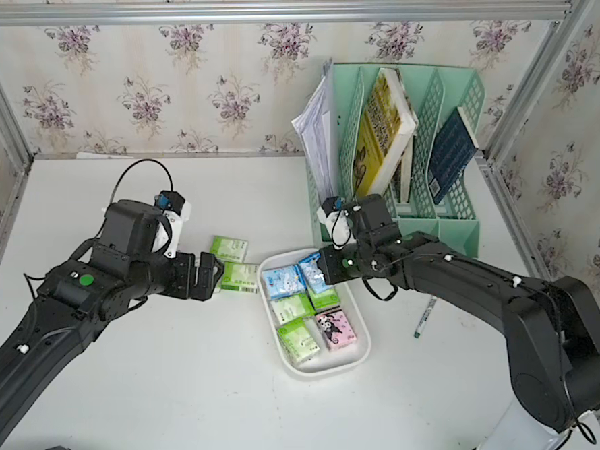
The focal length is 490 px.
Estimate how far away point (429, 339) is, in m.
0.930
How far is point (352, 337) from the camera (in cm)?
89.6
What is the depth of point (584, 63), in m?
0.964
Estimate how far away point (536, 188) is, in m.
1.119
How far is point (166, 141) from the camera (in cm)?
123.2
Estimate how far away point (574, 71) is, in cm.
99.5
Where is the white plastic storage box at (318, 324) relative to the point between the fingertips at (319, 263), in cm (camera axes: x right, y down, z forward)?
-0.6, 11.1, -2.8
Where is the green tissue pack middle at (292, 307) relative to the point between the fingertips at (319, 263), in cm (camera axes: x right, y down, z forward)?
-5.3, 8.2, -1.6
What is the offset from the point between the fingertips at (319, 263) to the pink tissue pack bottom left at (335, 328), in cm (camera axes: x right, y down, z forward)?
2.3, 11.5, -4.2
